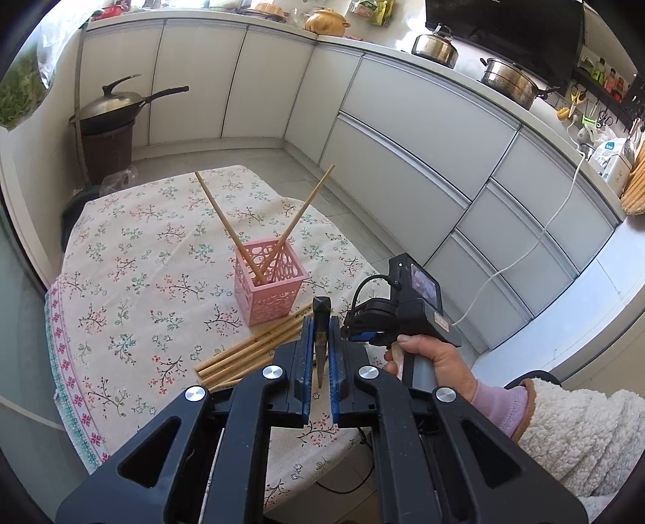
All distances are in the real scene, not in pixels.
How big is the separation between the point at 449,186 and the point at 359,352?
0.82 meters

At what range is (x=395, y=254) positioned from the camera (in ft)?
3.36

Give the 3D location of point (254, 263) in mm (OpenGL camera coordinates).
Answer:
(-90, 1, -322)

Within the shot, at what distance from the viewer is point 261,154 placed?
1.31 metres

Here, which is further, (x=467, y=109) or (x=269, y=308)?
(x=467, y=109)

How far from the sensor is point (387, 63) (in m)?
0.73

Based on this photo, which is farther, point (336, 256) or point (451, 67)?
point (451, 67)

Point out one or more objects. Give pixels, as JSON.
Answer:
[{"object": "pink lattice holder", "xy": [273, 280]}, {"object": "white cable", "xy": [524, 256]}, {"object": "lidded wok", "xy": [117, 108]}]

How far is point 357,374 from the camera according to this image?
7.6 cm

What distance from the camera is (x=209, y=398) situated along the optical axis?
6.5 cm

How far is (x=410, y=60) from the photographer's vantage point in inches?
25.00

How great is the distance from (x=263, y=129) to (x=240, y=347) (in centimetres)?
132.3

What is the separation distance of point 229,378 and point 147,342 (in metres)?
0.12

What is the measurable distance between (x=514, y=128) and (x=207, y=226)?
2.815 ft

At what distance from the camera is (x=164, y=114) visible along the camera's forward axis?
839 mm

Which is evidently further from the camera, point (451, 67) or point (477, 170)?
point (451, 67)

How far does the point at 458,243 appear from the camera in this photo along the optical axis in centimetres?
75.8

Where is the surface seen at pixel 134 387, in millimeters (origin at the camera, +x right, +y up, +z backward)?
(-238, -156, -216)
